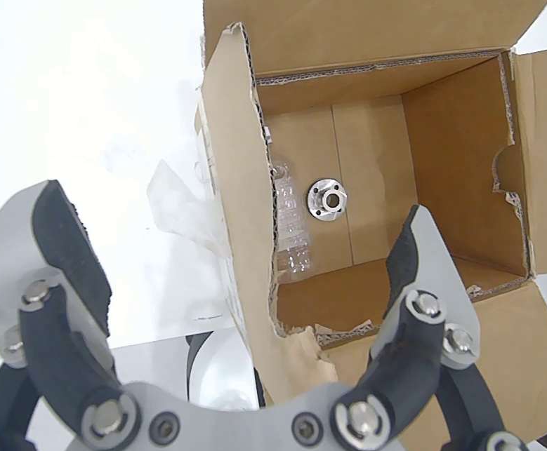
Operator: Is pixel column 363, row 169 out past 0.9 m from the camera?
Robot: no
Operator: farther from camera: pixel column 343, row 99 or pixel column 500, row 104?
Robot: pixel column 343, row 99
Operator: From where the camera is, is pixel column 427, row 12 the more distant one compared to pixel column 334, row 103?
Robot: no
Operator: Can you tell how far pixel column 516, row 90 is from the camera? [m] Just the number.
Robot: 0.332
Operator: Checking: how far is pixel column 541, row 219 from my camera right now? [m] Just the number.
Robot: 0.359
